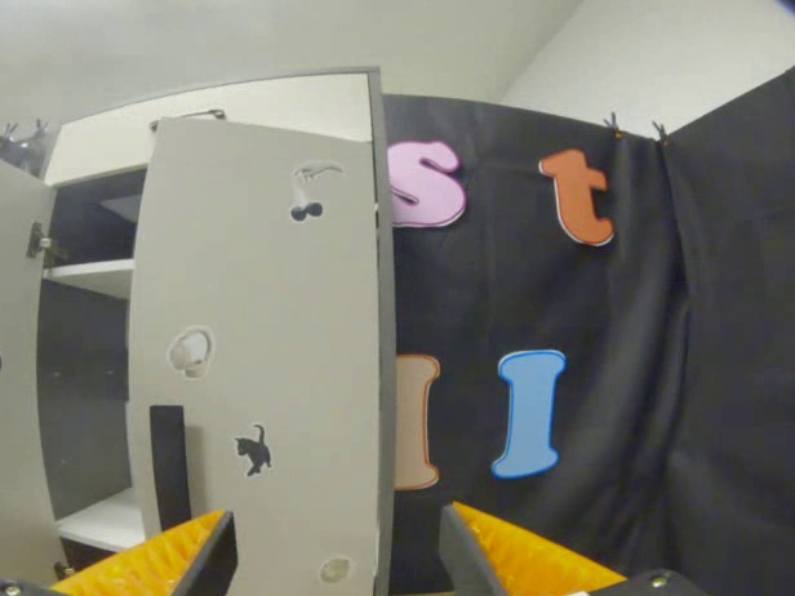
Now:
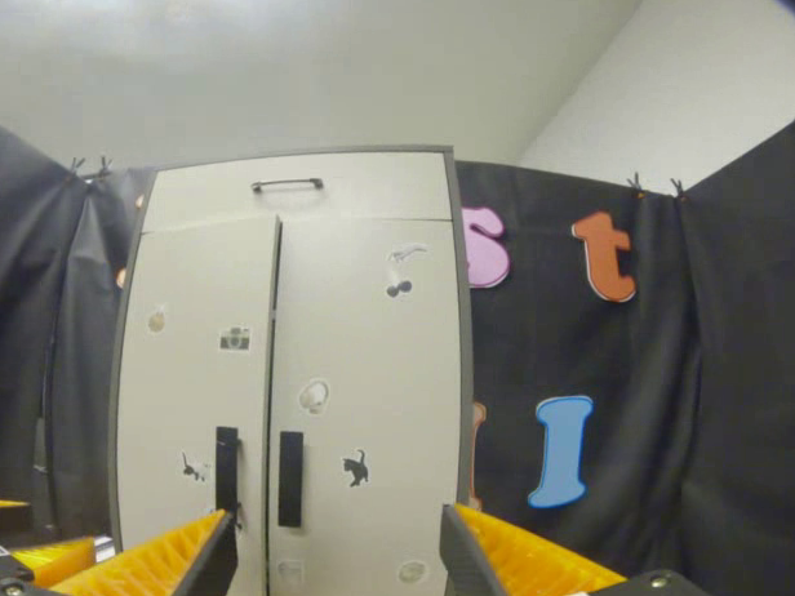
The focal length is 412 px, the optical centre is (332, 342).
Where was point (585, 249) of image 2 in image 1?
[554, 188]
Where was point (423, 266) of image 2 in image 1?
[337, 187]
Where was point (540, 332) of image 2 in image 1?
[502, 278]
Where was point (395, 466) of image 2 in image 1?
[300, 436]
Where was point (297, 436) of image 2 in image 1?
[174, 412]
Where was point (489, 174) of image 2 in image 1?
[444, 108]
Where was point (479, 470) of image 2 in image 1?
[432, 434]
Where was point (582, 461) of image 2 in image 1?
[554, 425]
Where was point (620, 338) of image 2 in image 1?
[596, 287]
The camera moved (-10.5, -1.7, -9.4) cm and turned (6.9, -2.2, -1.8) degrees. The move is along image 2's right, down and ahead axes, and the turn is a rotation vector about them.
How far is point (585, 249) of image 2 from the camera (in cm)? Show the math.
Match in image 1: (554, 188)
Lens distortion: too large to triangulate
Depth ≈ 95.1 cm
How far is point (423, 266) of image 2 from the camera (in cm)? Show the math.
Match in image 1: (337, 187)
Lens distortion: too large to triangulate
Depth ≈ 57.5 cm
